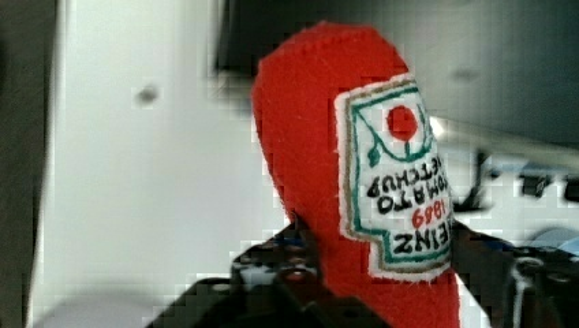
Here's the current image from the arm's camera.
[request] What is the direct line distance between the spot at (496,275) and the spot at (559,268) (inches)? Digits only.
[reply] 0.7
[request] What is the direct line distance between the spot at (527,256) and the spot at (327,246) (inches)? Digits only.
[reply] 2.4
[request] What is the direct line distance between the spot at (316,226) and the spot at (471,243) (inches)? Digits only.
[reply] 2.1
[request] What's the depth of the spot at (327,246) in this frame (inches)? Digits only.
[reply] 5.6
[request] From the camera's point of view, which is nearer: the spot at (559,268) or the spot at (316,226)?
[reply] spot at (559,268)
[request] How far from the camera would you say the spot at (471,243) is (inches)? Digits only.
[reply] 5.7
